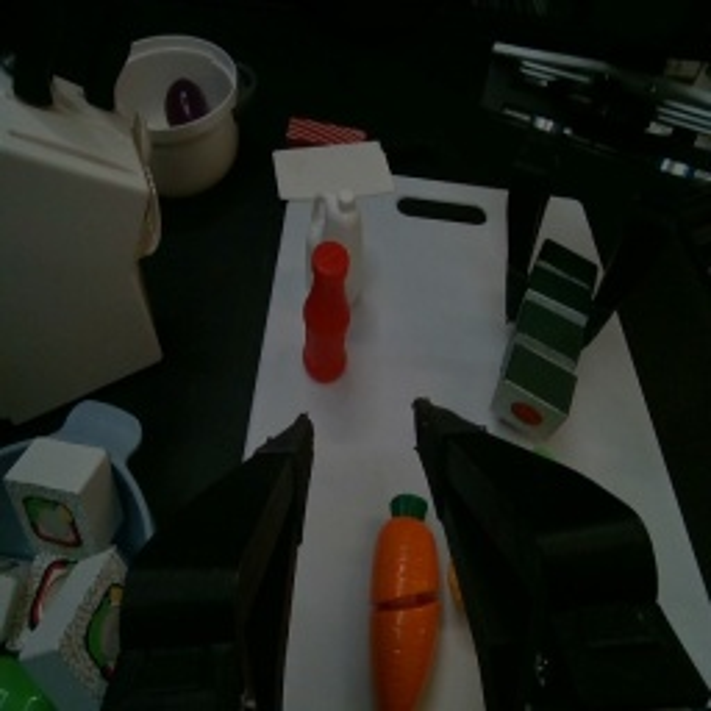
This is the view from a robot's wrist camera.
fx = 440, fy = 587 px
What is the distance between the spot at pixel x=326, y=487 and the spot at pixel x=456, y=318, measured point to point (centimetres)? around 15.1 cm
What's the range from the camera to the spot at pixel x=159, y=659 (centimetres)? around 6.9 cm
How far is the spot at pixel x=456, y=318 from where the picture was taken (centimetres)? around 35.3 cm
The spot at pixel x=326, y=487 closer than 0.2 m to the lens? no
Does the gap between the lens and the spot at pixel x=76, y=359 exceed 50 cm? no
